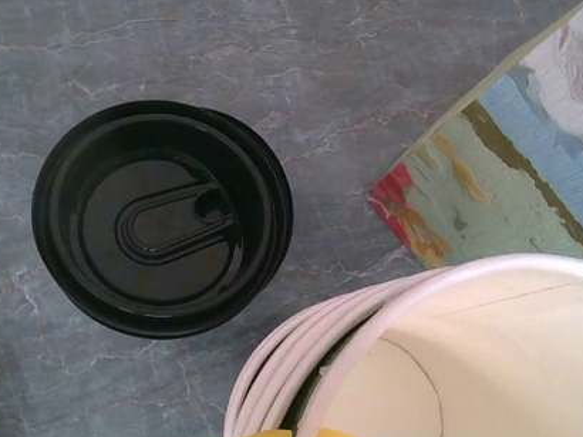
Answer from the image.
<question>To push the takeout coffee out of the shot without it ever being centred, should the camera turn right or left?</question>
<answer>right</answer>
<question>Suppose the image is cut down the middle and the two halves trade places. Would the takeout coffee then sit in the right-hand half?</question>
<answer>yes</answer>
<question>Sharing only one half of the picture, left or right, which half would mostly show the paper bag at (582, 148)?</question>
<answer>right</answer>
